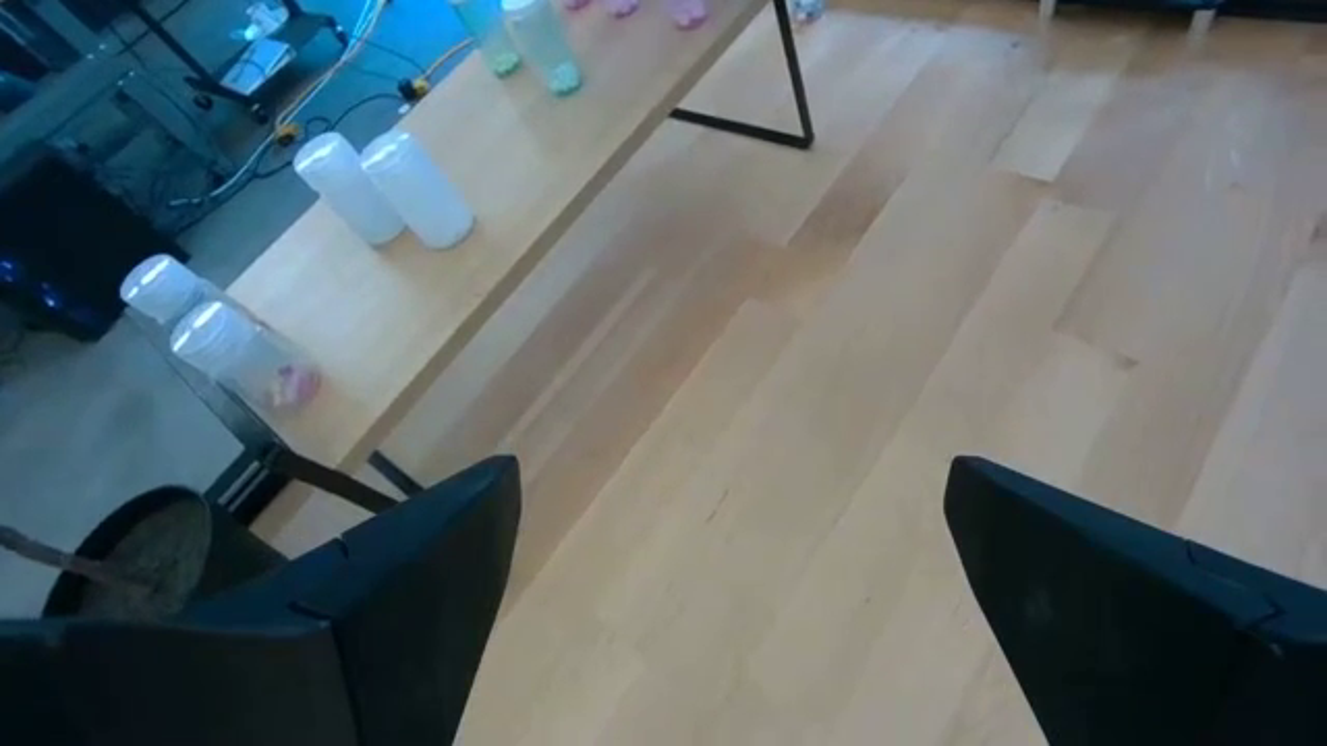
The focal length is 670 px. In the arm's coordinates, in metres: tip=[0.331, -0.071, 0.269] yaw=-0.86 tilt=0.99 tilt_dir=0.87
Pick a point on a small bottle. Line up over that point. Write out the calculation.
Small bottle: pixel (407, 177)
Going straight down, the gripper lands at: (826, 738)
Error right in the picture ≈ -0.174 m
Error up in the picture ≈ 0.245 m
Picture right, in the arm's axes = (cos(yaw), sin(yaw)) = (cos(-0.86), sin(-0.86)) = (0.652, -0.758)
Picture up, in the arm's axes = (-sin(yaw), cos(yaw)) = (0.758, 0.652)
Move = error right · picture right + error up · picture up = -0.174 · (0.652, -0.758) + 0.245 · (0.758, 0.652) = (0.072, 0.292) m
Target = tip + move = (0.331, -0.071) + (0.072, 0.292) = (0.403, 0.221) m
Distance to move = √(0.072² + 0.292²) = 0.301 m
Lined up before the move (within 0.02 m)? 0.301 ≥ 0.02, so no
